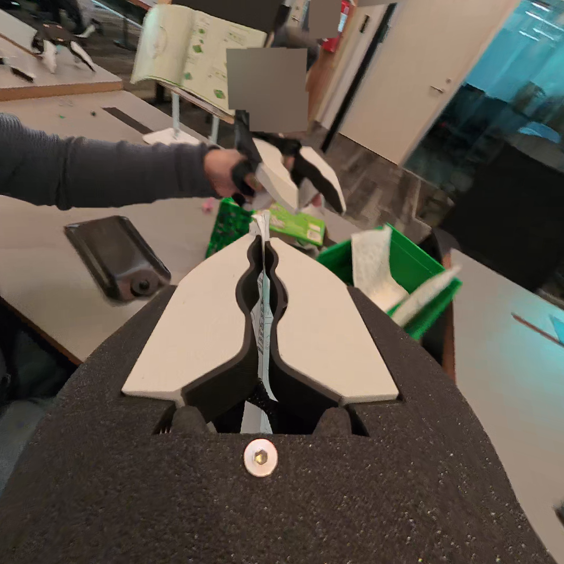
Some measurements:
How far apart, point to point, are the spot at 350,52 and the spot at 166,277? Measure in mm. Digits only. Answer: 3929
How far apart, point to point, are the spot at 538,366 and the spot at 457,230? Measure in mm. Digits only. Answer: 695
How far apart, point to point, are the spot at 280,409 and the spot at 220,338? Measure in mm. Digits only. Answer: 372
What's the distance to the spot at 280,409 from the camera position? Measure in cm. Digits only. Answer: 41.3
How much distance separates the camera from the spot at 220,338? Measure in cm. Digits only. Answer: 7.7
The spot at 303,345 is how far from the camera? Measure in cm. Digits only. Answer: 7.7
